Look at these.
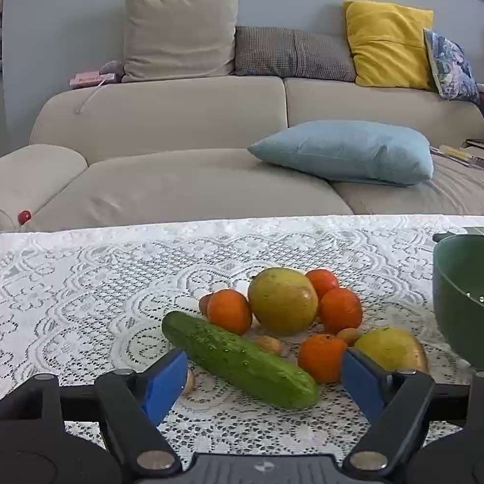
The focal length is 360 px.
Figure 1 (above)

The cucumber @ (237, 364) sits 27.4 cm from the camera.
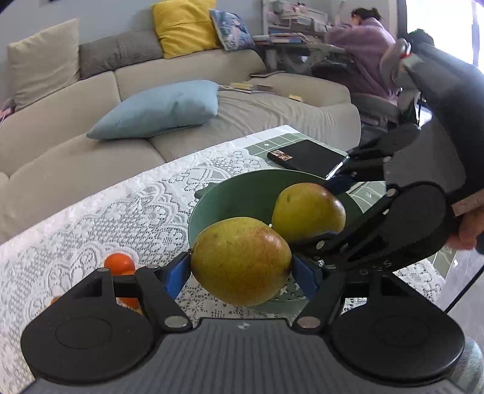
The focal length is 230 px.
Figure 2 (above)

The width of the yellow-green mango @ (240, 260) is 6.1 cm.
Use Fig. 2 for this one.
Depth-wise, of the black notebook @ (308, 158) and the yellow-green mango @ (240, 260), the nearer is the yellow-green mango.
